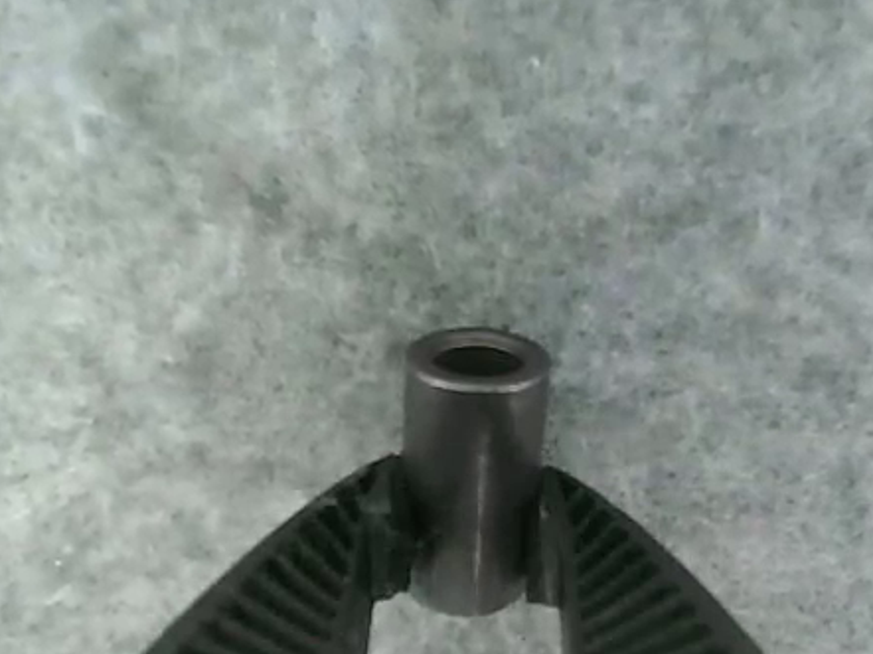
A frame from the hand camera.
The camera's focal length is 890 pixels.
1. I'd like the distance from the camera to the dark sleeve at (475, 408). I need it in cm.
The dark sleeve at (475, 408) sits about 11.1 cm away.
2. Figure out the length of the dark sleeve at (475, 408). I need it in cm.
I'd say 4.1 cm.
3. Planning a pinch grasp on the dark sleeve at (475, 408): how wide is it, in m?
Best guess: 0.017 m.
